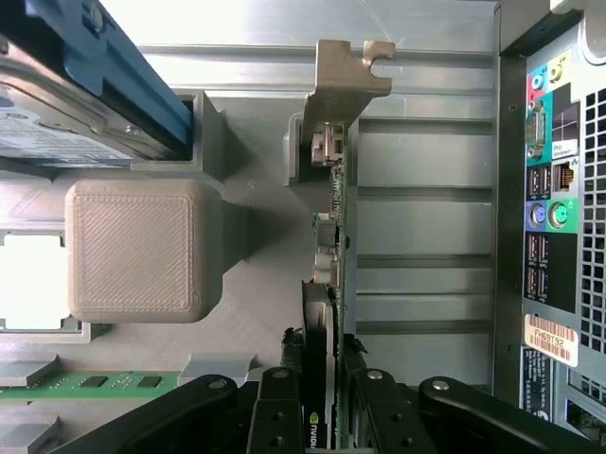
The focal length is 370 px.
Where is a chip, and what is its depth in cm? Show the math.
Pixel: (29, 280)
Endpoints: (35, 235), (35, 329)
Apparent span = 329 - 235 = 94 px
Actual span: about 5.0 cm
Distance from the camera = focal length * actual span / apparent span = 370 * 5.0 / 94 = 19.7 cm
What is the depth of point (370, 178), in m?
0.221
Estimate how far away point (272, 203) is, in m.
0.214
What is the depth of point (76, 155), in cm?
16.2
